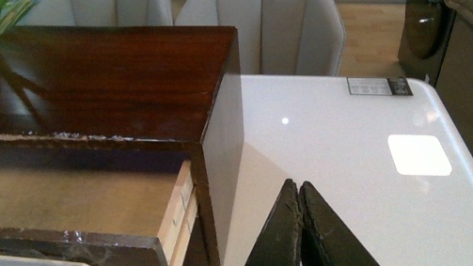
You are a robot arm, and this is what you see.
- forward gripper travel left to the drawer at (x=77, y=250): 10.9 cm
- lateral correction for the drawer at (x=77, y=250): left
